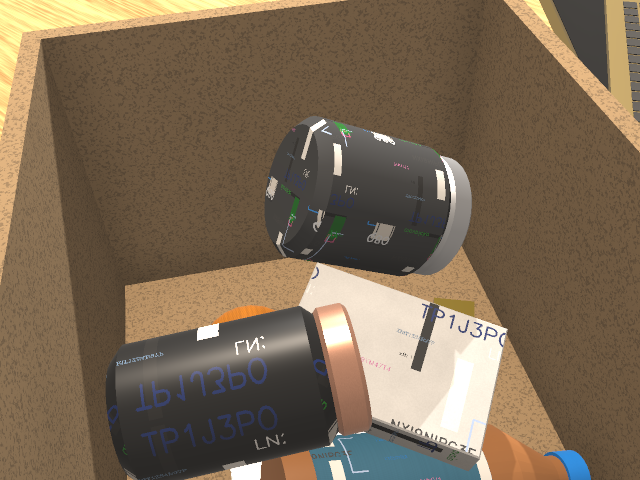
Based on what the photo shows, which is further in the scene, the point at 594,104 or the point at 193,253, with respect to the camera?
the point at 193,253

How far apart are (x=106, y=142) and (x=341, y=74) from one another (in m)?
0.164

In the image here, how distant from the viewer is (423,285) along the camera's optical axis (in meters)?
0.550

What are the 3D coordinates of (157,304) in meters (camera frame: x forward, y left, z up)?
(0.545, 0.127, -0.051)

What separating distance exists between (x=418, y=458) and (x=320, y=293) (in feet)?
0.324

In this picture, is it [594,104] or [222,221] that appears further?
[222,221]

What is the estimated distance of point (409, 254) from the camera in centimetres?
38.0

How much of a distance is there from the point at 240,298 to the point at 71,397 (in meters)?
0.215

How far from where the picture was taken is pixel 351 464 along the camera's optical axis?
34.2 centimetres

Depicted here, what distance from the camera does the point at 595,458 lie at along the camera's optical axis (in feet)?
1.334

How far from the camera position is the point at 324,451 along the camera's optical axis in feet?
1.137

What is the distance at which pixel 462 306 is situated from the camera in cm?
51.9

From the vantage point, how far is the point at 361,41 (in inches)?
17.86

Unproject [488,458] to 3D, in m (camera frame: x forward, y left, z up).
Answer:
(0.361, -0.087, -0.113)

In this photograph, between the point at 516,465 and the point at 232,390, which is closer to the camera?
the point at 232,390

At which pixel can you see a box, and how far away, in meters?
[418, 365], 0.359 meters

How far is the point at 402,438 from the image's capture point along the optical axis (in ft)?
1.141

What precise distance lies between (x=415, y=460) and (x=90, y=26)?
1.020ft
